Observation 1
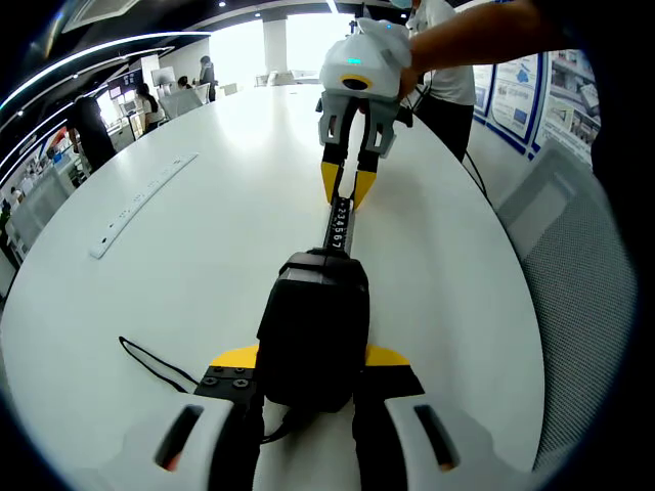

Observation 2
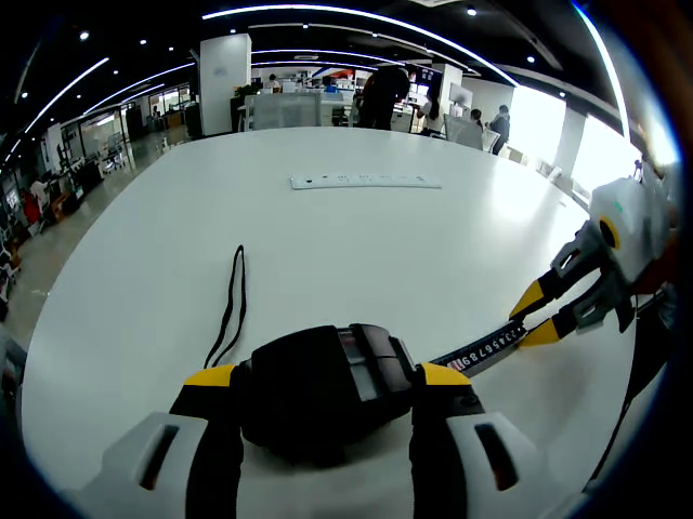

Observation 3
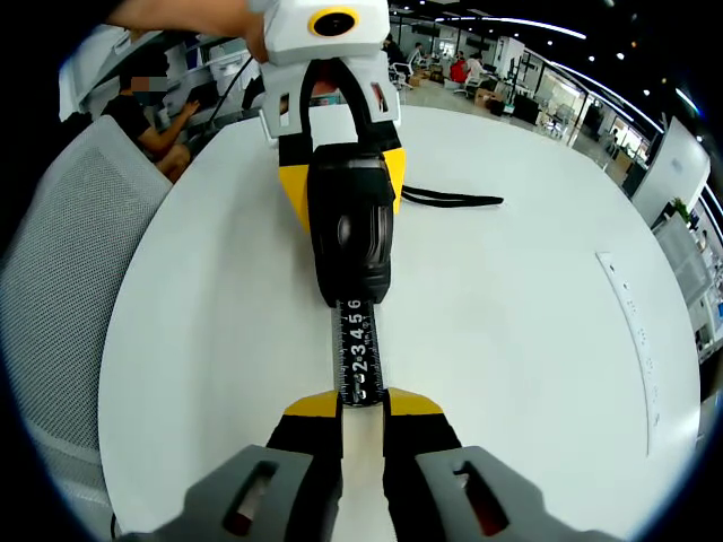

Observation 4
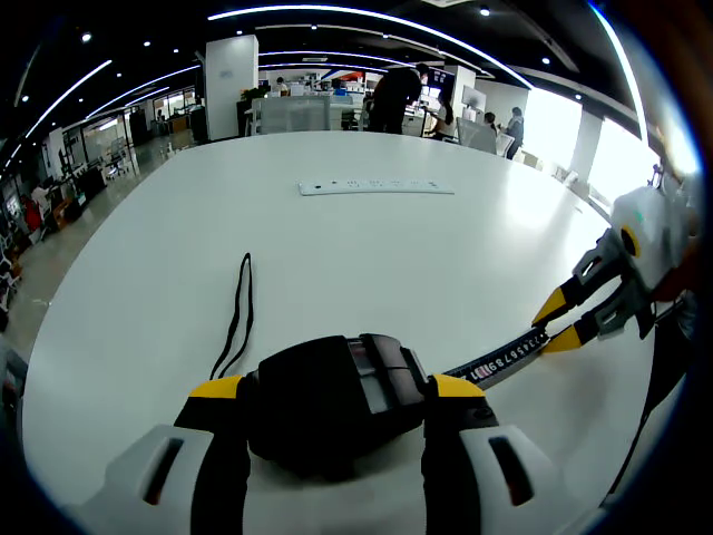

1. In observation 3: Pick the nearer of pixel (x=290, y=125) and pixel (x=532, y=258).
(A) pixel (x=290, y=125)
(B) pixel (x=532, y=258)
A
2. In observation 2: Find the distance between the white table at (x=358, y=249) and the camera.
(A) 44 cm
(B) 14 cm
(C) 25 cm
C
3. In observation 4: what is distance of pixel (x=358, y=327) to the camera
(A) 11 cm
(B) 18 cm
B
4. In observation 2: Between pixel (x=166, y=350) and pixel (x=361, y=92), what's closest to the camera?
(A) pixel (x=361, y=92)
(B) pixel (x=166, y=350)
B
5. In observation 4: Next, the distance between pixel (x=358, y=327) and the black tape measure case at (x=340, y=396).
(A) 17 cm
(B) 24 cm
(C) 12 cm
C
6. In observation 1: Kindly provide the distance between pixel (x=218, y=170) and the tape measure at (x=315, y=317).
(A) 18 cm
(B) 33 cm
B
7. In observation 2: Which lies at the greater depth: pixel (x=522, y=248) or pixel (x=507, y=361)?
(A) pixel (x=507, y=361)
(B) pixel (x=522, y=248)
B
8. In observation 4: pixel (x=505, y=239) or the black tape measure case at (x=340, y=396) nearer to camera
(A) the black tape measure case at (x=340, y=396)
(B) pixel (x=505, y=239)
A
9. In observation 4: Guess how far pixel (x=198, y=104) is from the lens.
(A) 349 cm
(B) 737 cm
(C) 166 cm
A
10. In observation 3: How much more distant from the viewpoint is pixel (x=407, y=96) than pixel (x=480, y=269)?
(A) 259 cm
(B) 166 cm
A
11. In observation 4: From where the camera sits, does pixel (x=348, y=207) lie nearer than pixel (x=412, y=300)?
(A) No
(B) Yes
A
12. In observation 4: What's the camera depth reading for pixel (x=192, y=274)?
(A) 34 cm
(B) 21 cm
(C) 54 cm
B
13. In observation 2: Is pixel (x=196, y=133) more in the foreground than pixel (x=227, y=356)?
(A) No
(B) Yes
A
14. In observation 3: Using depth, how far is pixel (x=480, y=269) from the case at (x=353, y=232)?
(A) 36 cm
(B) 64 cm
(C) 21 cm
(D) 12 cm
D
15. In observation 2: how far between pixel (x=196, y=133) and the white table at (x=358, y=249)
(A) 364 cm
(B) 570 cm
B
